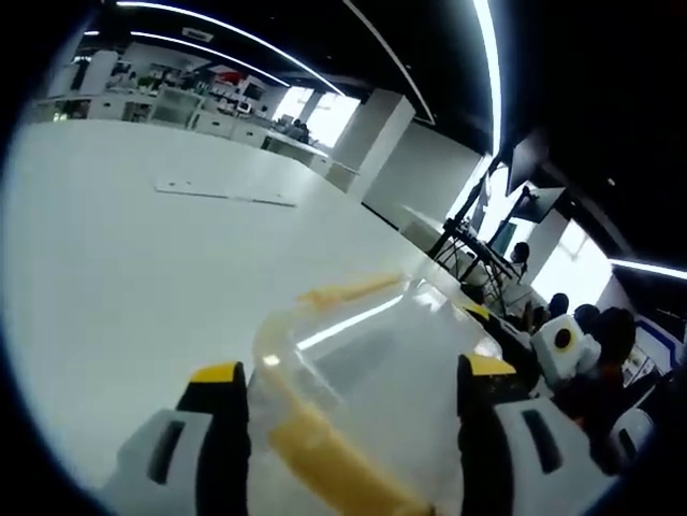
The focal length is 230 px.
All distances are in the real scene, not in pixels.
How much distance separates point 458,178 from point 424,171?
0.80 m

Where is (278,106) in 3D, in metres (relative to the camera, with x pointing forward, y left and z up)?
(5.943, 2.272, 4.850)

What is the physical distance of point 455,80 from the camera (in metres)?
2.27

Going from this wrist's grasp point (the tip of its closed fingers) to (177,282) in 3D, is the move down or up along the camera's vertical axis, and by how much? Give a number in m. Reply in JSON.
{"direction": "up", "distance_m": 0.028}

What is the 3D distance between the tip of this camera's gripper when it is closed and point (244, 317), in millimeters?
95

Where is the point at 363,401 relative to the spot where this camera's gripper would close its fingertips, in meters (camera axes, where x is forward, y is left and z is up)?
(0.029, -0.014, -0.065)

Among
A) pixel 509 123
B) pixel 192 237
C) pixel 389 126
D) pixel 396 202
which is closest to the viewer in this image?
pixel 192 237

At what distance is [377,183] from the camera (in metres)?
5.18

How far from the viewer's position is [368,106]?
12.649 feet

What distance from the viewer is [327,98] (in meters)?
5.11

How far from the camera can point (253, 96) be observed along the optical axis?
12.338ft

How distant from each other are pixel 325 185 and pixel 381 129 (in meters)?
3.65

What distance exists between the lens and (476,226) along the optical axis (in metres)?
0.84

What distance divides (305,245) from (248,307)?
0.17 meters

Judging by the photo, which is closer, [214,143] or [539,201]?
[214,143]

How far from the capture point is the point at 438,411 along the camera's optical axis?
0.549 ft

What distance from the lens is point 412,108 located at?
3.88m

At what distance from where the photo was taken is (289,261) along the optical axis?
0.912ft

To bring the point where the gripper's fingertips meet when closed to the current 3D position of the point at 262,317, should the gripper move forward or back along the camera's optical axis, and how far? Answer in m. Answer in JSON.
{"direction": "forward", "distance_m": 0.056}

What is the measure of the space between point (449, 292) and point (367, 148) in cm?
403.3

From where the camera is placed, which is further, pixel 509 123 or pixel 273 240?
pixel 509 123

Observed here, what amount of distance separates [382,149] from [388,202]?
1322mm

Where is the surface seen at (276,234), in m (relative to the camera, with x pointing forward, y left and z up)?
(0.319, 0.105, 0.031)

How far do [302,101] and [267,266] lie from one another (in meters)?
7.19

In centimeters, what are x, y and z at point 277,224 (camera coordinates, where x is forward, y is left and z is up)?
(34.9, 11.4, 5.2)

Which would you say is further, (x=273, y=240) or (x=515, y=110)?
(x=515, y=110)

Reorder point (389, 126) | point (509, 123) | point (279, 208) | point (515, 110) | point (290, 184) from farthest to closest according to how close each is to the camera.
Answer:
point (389, 126), point (509, 123), point (515, 110), point (290, 184), point (279, 208)
